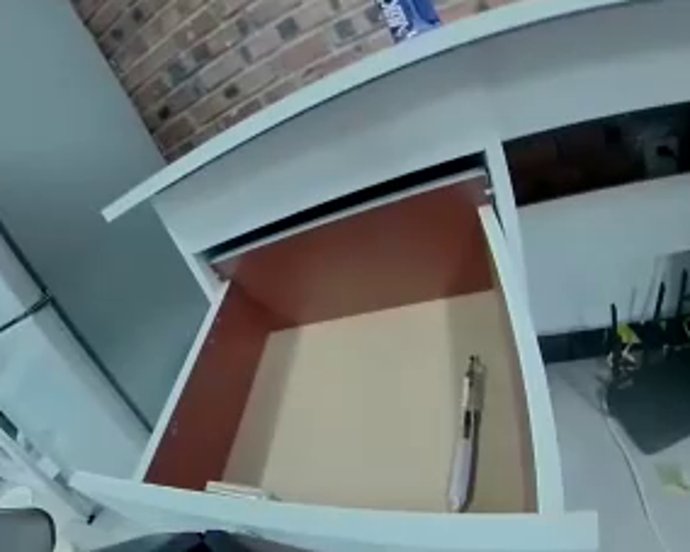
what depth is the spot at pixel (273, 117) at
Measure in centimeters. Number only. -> 25
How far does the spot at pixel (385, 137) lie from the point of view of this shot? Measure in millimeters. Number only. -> 310
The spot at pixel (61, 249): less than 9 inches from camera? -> nope
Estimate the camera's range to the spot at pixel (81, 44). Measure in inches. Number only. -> 26
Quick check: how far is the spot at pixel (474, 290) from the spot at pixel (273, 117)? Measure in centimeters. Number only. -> 26
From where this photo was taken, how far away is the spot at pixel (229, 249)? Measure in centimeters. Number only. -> 40
